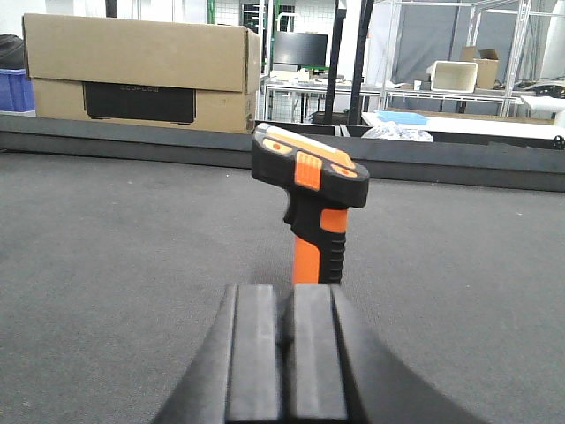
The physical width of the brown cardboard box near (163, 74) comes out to 0.21m.
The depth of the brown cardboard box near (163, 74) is 0.93m.
